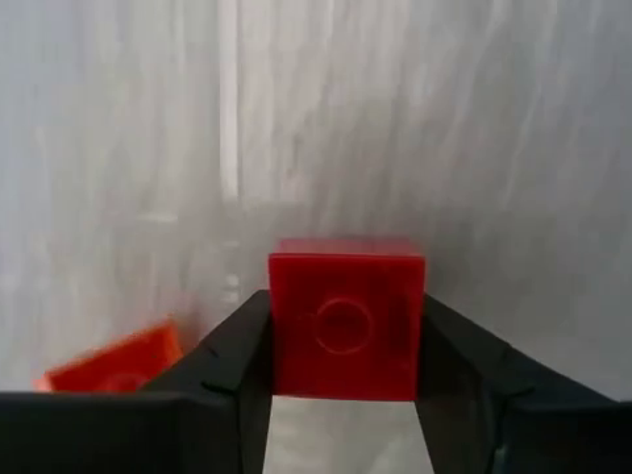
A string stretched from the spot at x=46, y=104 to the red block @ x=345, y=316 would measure 9.8 centimeters.
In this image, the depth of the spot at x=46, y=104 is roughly 11.1 centimeters.
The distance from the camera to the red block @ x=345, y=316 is 8.7 centimeters.
